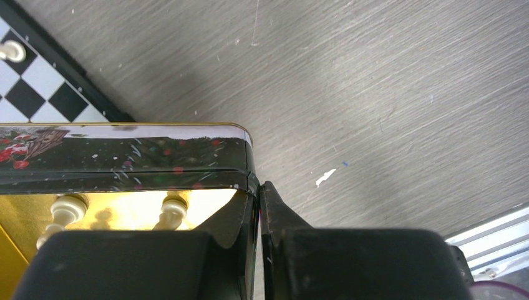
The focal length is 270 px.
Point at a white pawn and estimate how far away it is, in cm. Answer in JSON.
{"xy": [173, 214], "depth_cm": 16.5}
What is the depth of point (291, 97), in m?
0.290
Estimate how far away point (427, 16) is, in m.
0.263
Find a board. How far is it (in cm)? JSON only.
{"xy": [48, 92], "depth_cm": 27.4}
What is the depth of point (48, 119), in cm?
28.3
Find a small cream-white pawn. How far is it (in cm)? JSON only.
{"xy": [15, 50], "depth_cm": 26.1}
